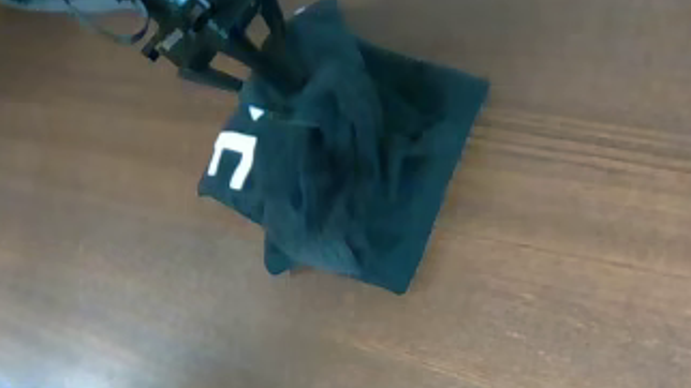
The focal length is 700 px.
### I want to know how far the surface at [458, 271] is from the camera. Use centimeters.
Around 51.2 centimeters.

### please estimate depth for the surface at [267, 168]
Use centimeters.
Around 55.0 centimeters.

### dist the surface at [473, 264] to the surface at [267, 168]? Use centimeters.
Around 17.6 centimeters.

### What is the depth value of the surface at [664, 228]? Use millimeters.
Around 467 millimeters.

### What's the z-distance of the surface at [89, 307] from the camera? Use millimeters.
Around 638 millimeters.

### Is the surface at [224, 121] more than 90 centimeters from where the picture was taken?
No.

